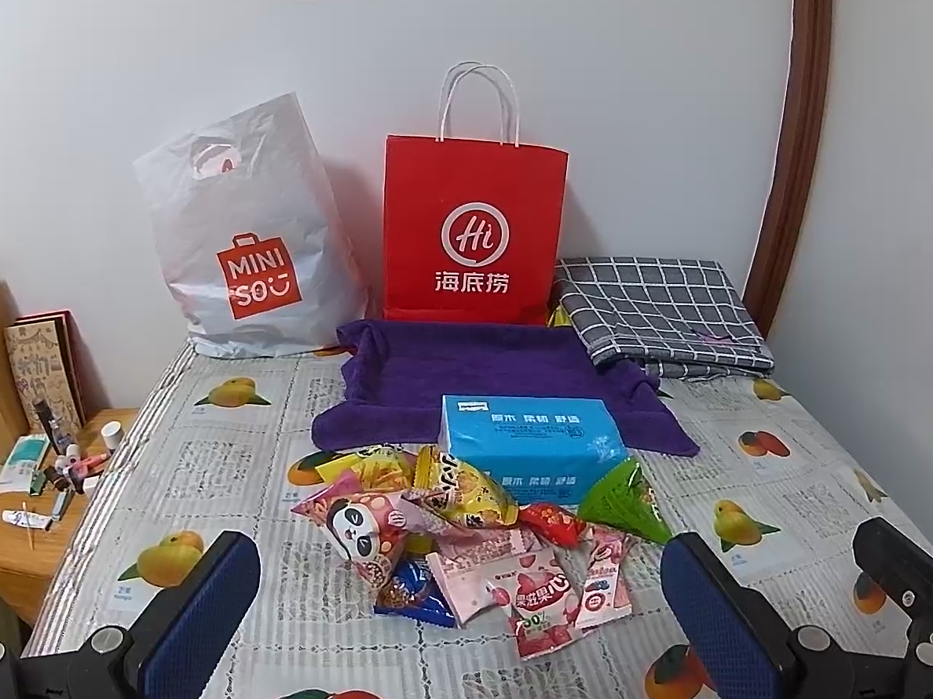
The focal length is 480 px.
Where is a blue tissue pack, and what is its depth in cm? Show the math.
Location: (546, 449)
Edge pixels: (443, 449), (627, 454)
Size in pixels = sqrt((627 - 443)^2 + (454 - 449)^2) = 184 px
True size ≈ 15.5 cm
Depth = focal length * true size / size in pixels = 480 * 15.5 / 184 = 40.4 cm
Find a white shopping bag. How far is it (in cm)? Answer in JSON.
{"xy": [257, 265], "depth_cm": 52.5}
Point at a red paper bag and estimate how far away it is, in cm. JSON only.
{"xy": [471, 212], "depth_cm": 56.1}
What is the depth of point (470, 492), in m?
0.348
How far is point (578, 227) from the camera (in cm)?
70.8
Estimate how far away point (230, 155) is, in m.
0.418
